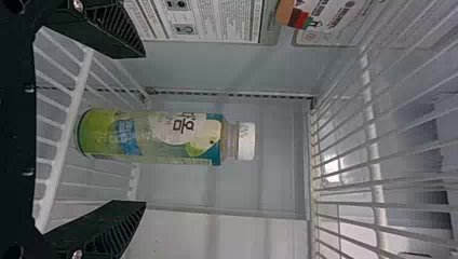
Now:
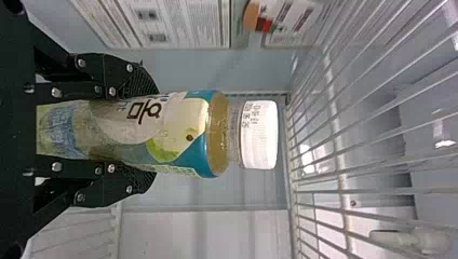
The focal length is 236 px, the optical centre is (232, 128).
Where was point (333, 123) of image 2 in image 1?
[369, 128]
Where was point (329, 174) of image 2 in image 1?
[358, 185]
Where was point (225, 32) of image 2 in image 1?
[255, 26]
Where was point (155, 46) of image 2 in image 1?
[181, 38]
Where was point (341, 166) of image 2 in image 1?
[377, 176]
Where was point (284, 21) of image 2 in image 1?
[321, 15]
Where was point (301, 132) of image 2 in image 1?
[327, 138]
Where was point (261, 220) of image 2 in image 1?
[277, 229]
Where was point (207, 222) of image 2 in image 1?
[221, 226]
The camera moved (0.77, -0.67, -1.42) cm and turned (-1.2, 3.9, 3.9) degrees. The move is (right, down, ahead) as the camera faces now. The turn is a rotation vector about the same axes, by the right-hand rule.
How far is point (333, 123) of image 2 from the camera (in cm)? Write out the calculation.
Same point in image 1: (369, 128)
Lens distortion: small
Without the rotation = (369, 128) rotated by (1.2, -3.9, -3.9) degrees = (348, 115)
Disparity in x = 348 - 333 = 15 px
Pixels from centre = 348 - 232 = 116 px
Depth = (focal length × move right - pixels from centre × move ahead) / disparity = (236 × 0.77 - 116 × (-1.42)) / 15 = (181.72 - (-164.72)) / 15 = 346.44 / 15 = 23.1 cm
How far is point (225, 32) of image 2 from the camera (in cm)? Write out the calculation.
Same point in image 1: (255, 26)
Lens distortion: small
Without the rotation = (255, 26) rotated by (1.2, -3.9, -3.9) degrees = (232, 20)
Disparity in y = 20 - 32 = -12 px
Pixels from centre = 20 - 128 = -108 px
Depth = (focal length × move down - pixels from centre × move ahead) / disparity = (236 × (-0.67) - (-108) × (-1.42)) / (-12) = (-158.12 - 153.36) / (-12) = -311.48 / (-12) = 26.0 cm
